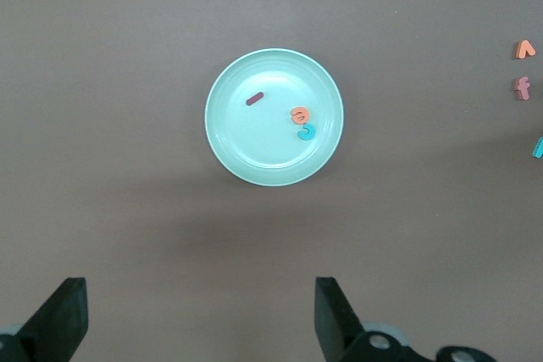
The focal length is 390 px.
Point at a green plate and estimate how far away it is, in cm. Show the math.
Pixel: (258, 140)
Endpoints: (205, 117), (342, 117)
Size in pixels = 342 - 205 = 137 px
Physical size ≈ 19.6 cm
Depth = focal length × physical size / size in pixels = 390 × 19.6 / 137 = 55.8 cm
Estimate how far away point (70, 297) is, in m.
0.135
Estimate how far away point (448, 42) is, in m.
0.555
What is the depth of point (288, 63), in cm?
55.2
